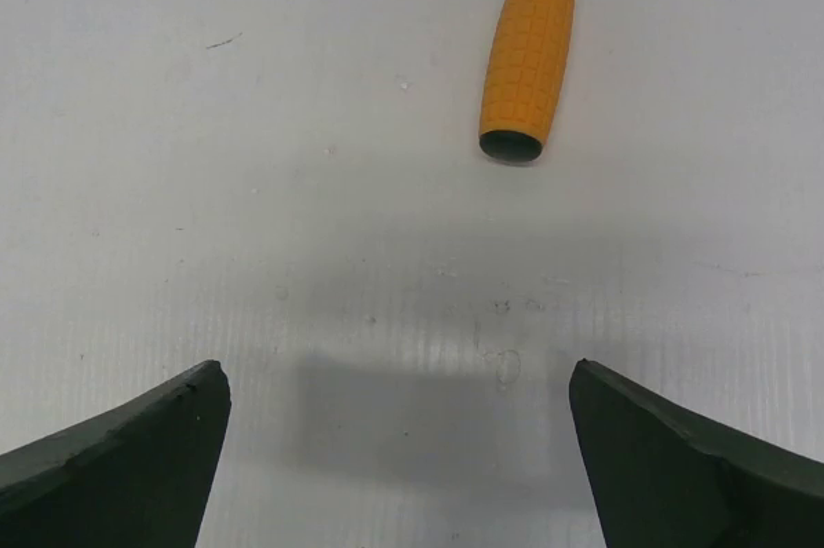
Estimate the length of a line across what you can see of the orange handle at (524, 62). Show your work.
Physical size ≈ 2.1 cm
Edge pixels: (491, 57), (564, 70)
Apparent size = sqrt((564 - 491)^2 + (70 - 57)^2) = 74 px
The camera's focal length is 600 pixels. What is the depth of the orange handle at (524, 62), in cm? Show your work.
Distance from the camera = focal length * physical size / apparent size = 600 * 2.1 / 74 = 17.0 cm
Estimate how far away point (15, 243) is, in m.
0.212
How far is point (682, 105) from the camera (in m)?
0.178
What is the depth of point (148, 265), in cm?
20.3
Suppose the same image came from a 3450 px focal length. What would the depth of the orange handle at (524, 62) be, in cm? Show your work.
Distance from the camera = focal length * physical size / apparent size = 3450 * 2.1 / 74 = 97.9 cm
